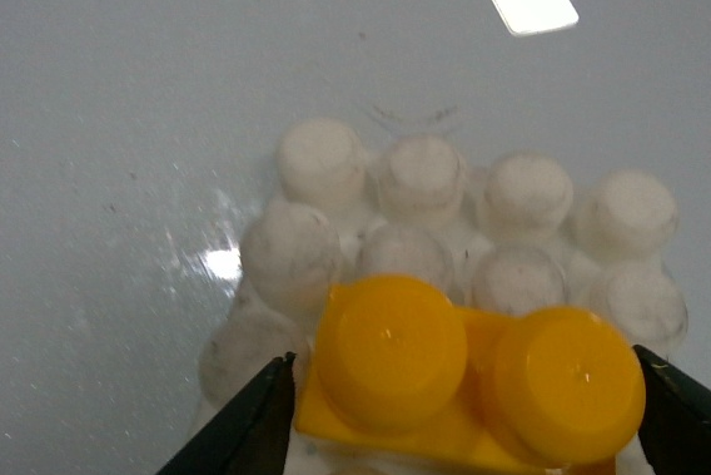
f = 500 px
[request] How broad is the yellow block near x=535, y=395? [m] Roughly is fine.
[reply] Around 0.03 m across.
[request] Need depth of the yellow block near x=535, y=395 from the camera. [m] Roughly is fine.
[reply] Somewhere near 0.08 m.
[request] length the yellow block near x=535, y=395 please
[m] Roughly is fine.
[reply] Somewhere around 0.05 m.
